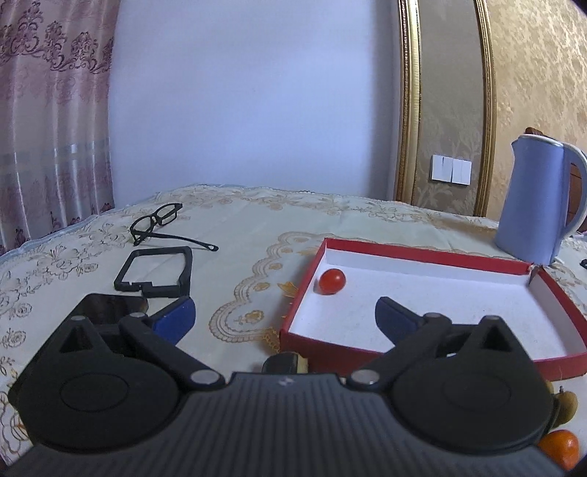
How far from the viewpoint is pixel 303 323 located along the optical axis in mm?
231

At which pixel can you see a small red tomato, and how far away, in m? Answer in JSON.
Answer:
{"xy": [332, 281], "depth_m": 0.271}

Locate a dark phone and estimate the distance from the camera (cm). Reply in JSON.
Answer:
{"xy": [106, 308], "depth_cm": 21.5}

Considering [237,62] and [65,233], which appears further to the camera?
[237,62]

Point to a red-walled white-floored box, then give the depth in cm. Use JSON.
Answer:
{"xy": [433, 257], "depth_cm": 30.7}

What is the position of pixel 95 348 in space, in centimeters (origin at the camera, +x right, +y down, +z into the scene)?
(-6.0, 3.7, 6.5)

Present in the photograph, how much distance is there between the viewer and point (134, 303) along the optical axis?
23.1cm

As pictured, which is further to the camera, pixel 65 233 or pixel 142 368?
pixel 65 233

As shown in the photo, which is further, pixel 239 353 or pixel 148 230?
pixel 148 230

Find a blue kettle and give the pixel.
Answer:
(536,206)

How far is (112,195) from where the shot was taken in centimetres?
111.0

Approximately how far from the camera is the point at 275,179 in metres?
1.02

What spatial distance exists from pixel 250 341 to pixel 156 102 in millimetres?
1103

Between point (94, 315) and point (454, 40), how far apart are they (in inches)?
48.51

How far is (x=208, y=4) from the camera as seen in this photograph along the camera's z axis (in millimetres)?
802

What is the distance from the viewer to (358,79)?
2.848 feet

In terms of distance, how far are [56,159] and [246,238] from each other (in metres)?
0.99

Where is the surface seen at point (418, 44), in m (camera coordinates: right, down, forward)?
(0.465, -0.654, 0.703)

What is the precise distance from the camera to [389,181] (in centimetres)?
96.0

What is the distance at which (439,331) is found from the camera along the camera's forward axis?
8.1 centimetres

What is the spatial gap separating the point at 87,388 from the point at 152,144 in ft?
3.86
